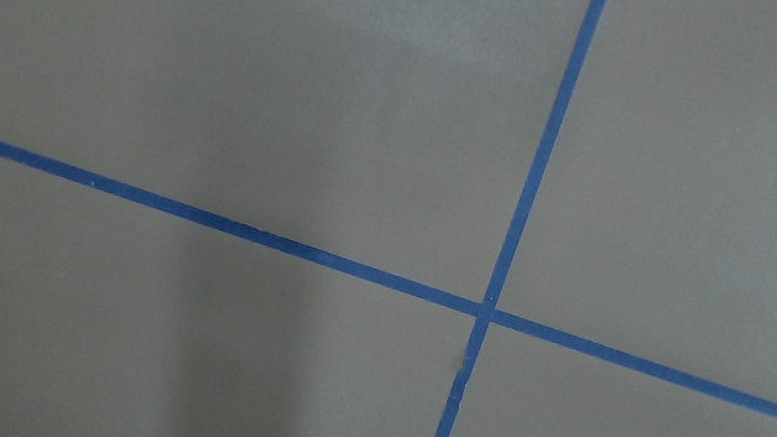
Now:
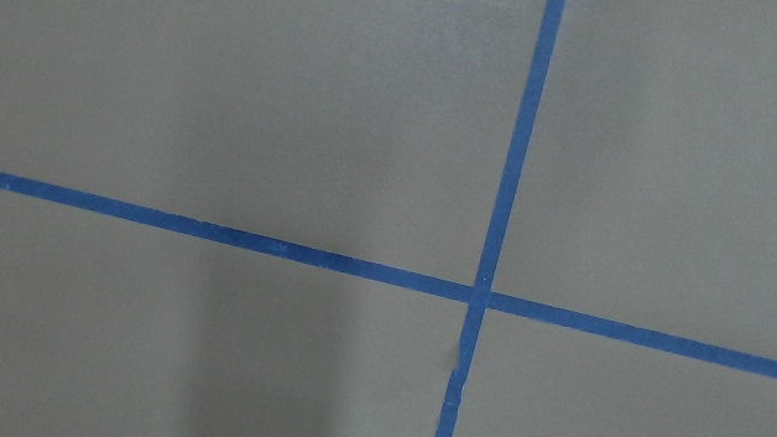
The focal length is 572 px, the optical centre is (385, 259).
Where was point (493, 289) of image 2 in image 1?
[497, 307]
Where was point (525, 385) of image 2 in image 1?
[515, 387]
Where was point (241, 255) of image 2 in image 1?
[291, 261]
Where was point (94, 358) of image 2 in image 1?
[154, 338]
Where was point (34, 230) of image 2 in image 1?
[110, 223]
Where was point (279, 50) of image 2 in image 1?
[340, 93]
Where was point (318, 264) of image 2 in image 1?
[356, 274]
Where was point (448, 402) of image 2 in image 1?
[452, 397]
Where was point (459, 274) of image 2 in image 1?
[469, 291]
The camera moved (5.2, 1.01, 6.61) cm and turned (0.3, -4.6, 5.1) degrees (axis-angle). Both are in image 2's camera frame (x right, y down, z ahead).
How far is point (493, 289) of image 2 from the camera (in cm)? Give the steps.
In image 1: (497, 307)
Lens distortion: small
Without the rotation = (497, 307) rotated by (-0.3, 4.6, -5.1) degrees = (550, 299)
Shift in x = 550 - 493 = 57 px
Pixels from centre = 550 - 385 = 165 px
Depth = (focal length * move right - pixels from centre * move ahead) / shift = (572 * 5.2 - 165 * 6.61) / 57 = (2974.4 - 1090.65) / 57 = 1883.75 / 57 = 33.0 cm
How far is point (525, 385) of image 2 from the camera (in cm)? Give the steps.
In image 1: (515, 387)
Lens distortion: small
Without the rotation = (515, 387) rotated by (-0.3, 4.6, -5.1) degrees = (576, 379)
Shift in x = 576 - 525 = 51 px
Pixels from centre = 576 - 385 = 191 px
Depth = (focal length * move right - pixels from centre * move ahead) / shift = (572 * 5.2 - 191 * 6.61) / 51 = (2974.4 - 1262.51) / 51 = 1711.89 / 51 = 33.6 cm
